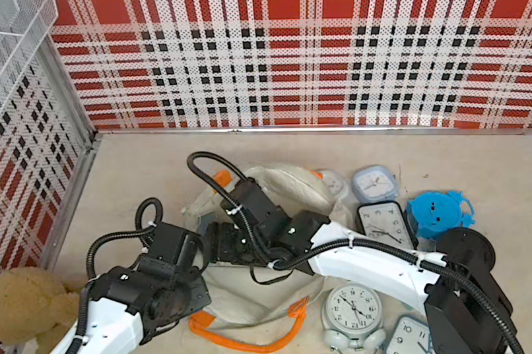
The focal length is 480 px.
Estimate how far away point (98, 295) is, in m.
0.552
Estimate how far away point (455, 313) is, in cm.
51.6
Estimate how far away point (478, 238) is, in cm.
97.5
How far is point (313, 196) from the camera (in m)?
0.841
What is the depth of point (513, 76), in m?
1.156
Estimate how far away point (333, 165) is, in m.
1.124
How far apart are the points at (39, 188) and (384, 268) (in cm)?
83.0
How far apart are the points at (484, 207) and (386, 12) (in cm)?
47.7
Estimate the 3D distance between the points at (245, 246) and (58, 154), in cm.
64.6
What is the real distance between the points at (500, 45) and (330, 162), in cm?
46.4
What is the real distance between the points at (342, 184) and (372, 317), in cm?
32.2
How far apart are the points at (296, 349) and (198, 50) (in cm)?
68.0
